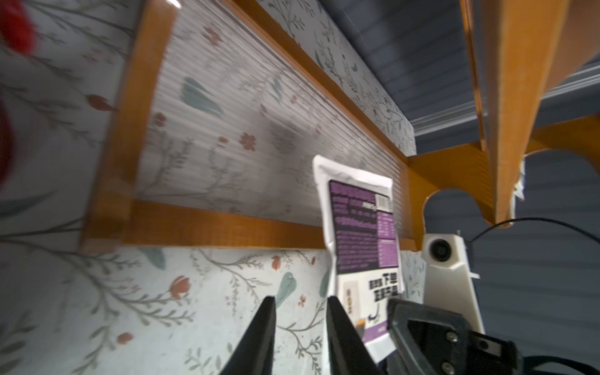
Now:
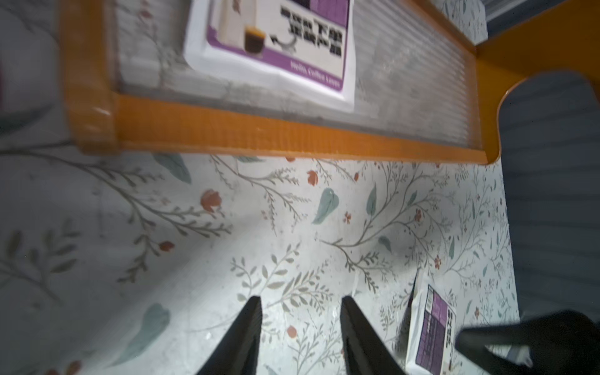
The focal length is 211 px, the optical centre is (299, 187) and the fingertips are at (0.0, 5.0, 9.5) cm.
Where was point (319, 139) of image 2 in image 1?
[287, 234]
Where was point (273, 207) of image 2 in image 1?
[237, 292]
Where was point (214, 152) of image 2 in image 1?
[197, 247]
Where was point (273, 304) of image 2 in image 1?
out of view
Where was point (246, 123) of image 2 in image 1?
[230, 222]
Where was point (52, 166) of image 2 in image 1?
[30, 254]
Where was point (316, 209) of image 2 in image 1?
[275, 293]
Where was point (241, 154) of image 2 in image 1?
[220, 247]
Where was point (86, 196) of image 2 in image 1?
[56, 285]
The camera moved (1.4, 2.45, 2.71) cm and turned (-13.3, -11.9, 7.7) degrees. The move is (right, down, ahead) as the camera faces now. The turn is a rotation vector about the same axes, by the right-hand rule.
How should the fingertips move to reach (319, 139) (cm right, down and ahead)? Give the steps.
Same point in image 1: (287, 234)
Lens distortion: small, but non-square pixels can throw off triangulation
Depth by eye: about 14.1 cm
Right of the camera: about 1.3 cm
Down from the camera: about -3.0 cm
Offset = (right, down, depth) - fingertips = (1.3, -3.0, 14.1) - (0.0, 5.0, 9.5) = (1.3, -8.0, 4.6) cm
Would the fingertips close on that exact spot? no
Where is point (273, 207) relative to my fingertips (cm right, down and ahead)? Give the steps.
Same point in image 1: (237, 292)
Lens distortion: small, but non-square pixels can throw off triangulation
Depth by eye: about 14.6 cm
Right of the camera = (x - centre x) * depth / focal length = (273 - 299) * 14.6 / 211 = -1.8 cm
Down from the camera = (y - centre y) * depth / focal length = (207 - 187) * 14.6 / 211 = 1.4 cm
Offset = (right, down, depth) - fingertips = (-1.8, 1.4, 14.6) - (0.0, 5.0, 9.5) = (-1.8, -3.6, 5.1) cm
Would the fingertips close on that exact spot? no
